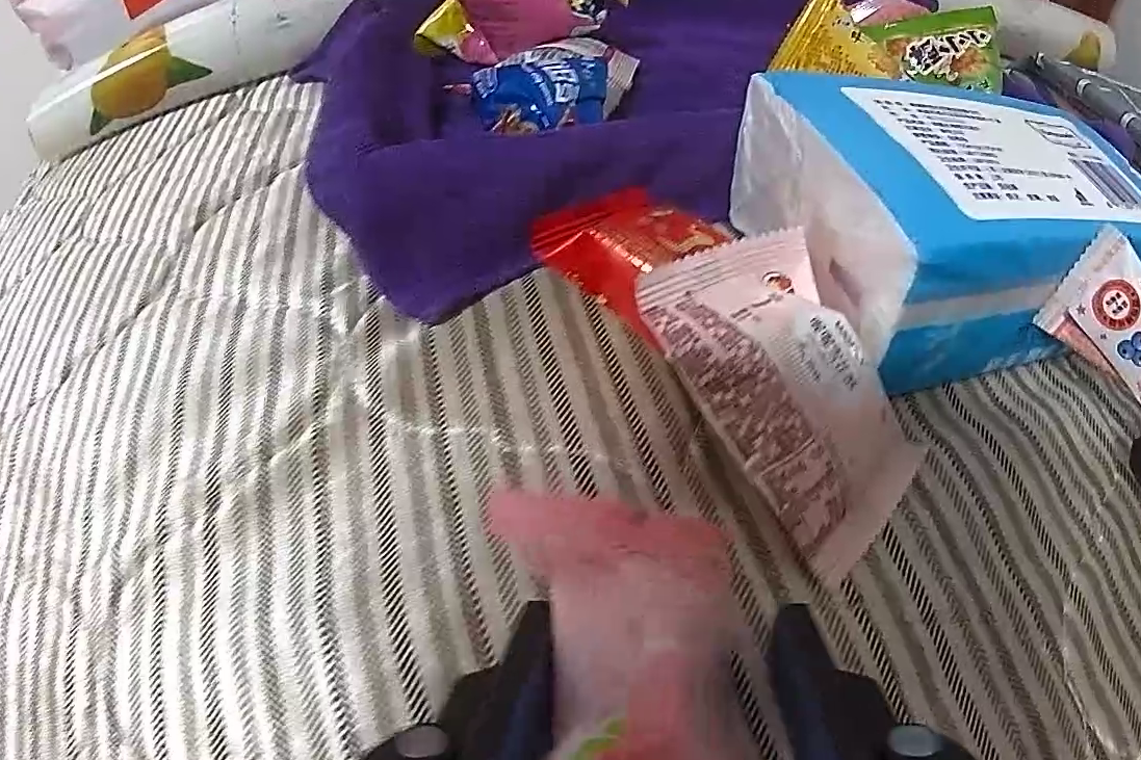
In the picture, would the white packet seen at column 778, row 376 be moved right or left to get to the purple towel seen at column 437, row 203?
left
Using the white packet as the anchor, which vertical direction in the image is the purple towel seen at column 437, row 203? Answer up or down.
up
